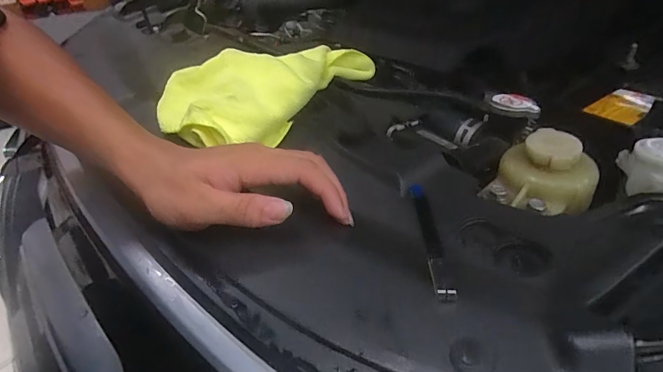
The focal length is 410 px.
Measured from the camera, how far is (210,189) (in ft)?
0.90

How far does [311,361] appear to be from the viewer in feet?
0.70

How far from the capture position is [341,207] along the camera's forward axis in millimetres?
292

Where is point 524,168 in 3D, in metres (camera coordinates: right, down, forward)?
(0.158, -0.015, 0.336)

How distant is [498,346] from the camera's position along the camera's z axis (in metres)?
0.19

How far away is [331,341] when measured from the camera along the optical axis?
216 millimetres

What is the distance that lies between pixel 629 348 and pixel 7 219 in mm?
570

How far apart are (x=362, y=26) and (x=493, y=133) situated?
0.42 metres

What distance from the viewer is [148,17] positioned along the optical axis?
853 millimetres

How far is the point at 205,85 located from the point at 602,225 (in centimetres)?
39.5

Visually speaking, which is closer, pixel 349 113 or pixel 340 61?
pixel 349 113

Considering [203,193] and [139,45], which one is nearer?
[203,193]

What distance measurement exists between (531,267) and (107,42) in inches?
34.30

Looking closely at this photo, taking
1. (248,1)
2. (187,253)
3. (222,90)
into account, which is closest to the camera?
(187,253)

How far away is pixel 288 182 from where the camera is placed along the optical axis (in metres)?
0.28

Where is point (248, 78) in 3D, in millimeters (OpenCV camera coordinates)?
(-93, -120, 451)

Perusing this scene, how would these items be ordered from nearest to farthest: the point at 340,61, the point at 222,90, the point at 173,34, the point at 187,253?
the point at 187,253 → the point at 222,90 → the point at 340,61 → the point at 173,34

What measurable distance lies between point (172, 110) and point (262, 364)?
0.31 m

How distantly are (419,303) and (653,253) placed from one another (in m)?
0.14

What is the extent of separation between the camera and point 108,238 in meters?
0.32

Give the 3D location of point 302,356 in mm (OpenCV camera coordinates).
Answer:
(-15, 91, 215)

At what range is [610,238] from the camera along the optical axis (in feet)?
0.84

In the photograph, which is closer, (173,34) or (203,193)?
(203,193)
